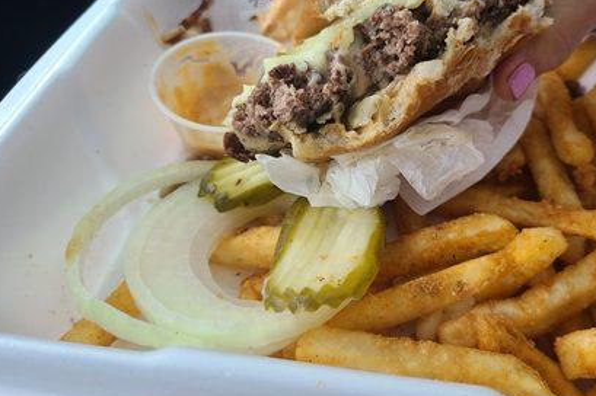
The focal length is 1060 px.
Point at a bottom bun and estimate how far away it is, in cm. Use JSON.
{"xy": [426, 86], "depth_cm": 30.4}
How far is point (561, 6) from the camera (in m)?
0.355
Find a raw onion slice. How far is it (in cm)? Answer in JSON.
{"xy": [182, 272], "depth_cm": 33.1}
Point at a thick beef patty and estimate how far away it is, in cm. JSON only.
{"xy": [376, 54], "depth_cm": 31.1}
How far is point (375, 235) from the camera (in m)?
0.323
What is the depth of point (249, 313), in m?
0.315
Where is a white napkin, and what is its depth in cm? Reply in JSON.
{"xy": [413, 157], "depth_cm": 33.2}
